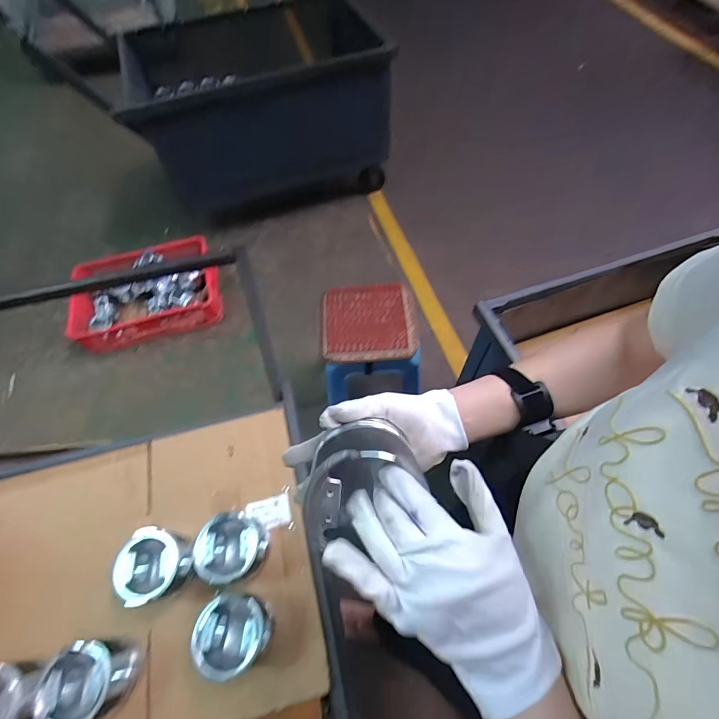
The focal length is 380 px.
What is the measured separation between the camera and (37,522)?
0.731 m

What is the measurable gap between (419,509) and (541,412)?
0.191m

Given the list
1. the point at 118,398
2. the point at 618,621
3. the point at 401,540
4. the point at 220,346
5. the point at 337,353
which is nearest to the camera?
the point at 618,621

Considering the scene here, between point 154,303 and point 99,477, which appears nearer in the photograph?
point 99,477

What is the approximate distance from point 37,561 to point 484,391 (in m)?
0.850

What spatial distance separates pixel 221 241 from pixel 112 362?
1.051 m

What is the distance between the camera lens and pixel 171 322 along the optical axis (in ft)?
5.549

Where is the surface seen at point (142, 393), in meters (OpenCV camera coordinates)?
(-0.845, 0.133, 1.481)

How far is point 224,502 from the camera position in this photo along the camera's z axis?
74.3 cm

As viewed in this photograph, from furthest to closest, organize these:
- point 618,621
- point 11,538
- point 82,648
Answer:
point 11,538 → point 82,648 → point 618,621

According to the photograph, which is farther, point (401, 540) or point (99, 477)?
point (99, 477)

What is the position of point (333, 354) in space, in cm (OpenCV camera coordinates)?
(-7.7, -1.4, 112.2)

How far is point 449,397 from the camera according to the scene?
0.388 m

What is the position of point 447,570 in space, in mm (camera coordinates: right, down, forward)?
(57, 137, 248)

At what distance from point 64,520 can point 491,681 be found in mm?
816

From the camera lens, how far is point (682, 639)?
0.595ft

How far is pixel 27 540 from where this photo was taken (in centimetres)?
71.5

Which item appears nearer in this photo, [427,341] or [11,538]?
[11,538]

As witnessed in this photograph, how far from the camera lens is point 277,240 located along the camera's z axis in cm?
185.2

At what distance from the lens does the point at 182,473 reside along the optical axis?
0.762 metres

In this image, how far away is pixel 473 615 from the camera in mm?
246

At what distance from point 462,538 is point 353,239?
190.4 cm

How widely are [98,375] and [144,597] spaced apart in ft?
4.187
